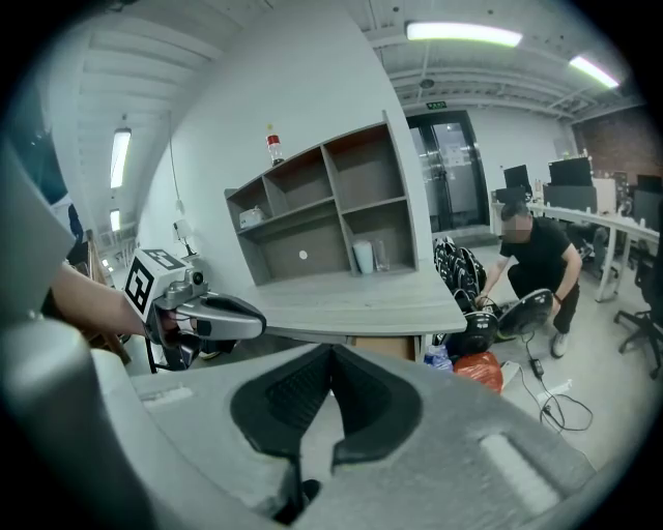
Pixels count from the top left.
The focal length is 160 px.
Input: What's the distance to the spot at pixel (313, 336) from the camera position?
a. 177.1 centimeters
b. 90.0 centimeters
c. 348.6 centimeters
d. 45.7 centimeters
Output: d.
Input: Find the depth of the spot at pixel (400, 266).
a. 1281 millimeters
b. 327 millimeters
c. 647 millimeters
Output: c.
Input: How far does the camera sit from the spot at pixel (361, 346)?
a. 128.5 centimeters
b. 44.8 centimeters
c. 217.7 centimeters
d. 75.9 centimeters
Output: b.
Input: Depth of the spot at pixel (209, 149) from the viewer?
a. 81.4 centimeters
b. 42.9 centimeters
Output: a.
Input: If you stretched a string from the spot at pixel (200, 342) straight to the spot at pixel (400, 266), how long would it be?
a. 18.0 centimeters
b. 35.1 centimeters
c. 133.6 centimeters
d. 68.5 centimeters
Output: d.
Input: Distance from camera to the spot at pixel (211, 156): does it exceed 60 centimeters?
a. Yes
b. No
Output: a.
